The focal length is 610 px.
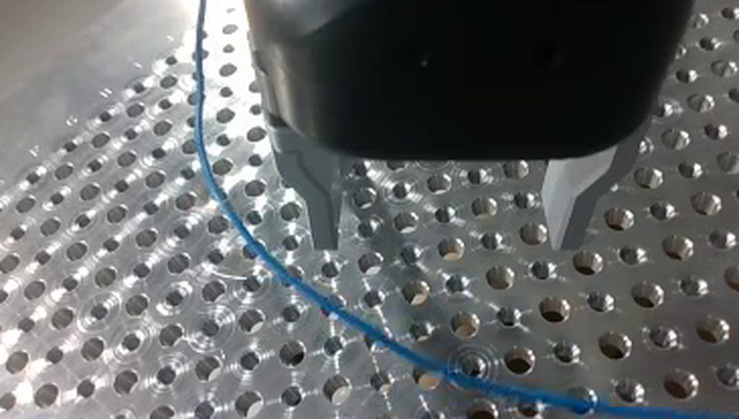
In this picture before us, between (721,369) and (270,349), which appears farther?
(270,349)

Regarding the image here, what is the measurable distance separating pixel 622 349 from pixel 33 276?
215mm

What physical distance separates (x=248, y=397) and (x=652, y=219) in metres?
0.144

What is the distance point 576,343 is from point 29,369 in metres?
0.185

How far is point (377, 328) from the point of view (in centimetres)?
20.0

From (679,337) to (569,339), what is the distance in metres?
0.031

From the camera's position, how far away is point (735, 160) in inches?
8.11

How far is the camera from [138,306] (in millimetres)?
227

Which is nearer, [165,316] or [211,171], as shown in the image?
[165,316]

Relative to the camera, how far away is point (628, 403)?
171mm

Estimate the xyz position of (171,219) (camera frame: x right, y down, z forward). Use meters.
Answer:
(-0.077, 0.004, 0.245)

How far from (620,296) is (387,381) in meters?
0.077

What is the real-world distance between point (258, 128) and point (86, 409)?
4.90 inches

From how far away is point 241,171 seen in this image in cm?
25.1

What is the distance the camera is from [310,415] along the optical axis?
0.189 meters

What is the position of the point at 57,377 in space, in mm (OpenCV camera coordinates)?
(-107, 58, 216)

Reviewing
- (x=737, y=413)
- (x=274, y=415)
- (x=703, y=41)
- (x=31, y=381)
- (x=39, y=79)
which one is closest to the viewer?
(x=737, y=413)

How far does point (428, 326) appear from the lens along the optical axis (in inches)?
7.79

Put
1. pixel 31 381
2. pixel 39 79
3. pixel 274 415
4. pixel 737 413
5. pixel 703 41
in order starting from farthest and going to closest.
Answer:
1. pixel 39 79
2. pixel 703 41
3. pixel 31 381
4. pixel 274 415
5. pixel 737 413

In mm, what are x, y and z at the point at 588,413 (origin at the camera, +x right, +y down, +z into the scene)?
(62, 58, 172)

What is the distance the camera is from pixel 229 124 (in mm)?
268

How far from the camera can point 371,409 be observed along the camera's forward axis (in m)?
0.186

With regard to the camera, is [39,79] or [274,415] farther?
[39,79]
